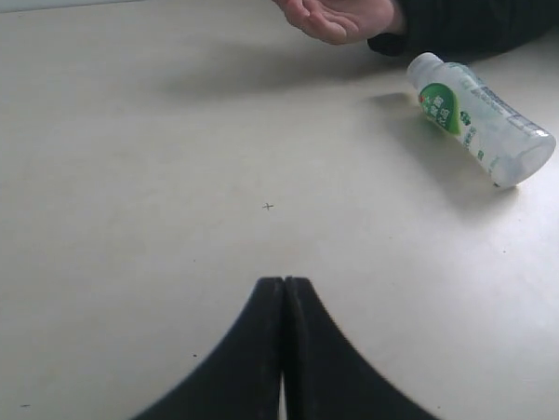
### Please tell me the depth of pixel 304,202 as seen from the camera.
approximately 39.3 cm

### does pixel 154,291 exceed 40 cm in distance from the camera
nope

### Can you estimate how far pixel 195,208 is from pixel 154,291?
approximately 8.1 cm

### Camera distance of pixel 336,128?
approximately 47.6 cm

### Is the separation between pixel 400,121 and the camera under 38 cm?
nope

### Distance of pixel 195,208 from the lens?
approximately 36.9 cm

